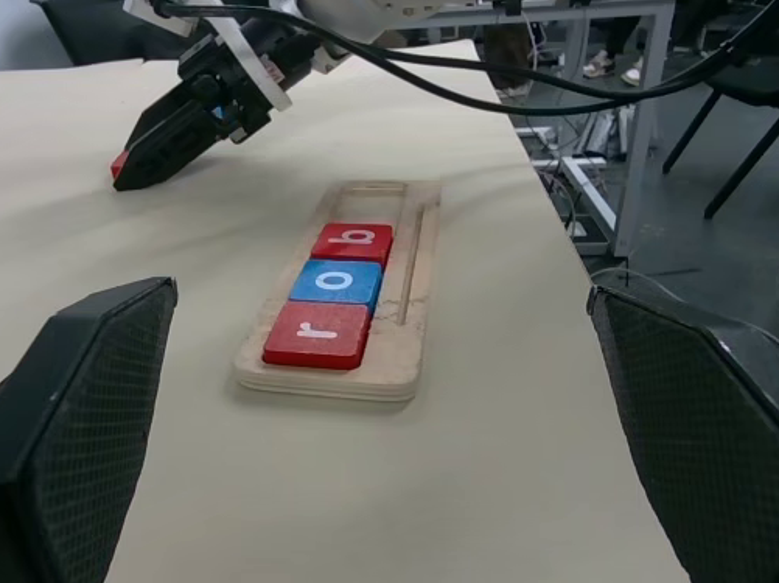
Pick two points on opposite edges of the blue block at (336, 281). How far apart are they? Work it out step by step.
Physical span ≈ 3.1 cm
Opposite edges: (298, 277), (380, 287)
Span in the image = √((380 − 298)² + (287 − 277)²) = 83 px
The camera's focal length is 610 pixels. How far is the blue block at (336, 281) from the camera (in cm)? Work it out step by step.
Depth = focal length × physical span ÷ span in the image = 610 × 3.1 ÷ 83 = 22.8 cm
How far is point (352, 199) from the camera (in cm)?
30.6
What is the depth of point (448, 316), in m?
0.219
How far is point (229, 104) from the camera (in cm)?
34.2
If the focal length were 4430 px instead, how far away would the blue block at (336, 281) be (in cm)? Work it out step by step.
Depth = focal length × physical span ÷ span in the image = 4430 × 3.1 ÷ 83 = 165.5 cm
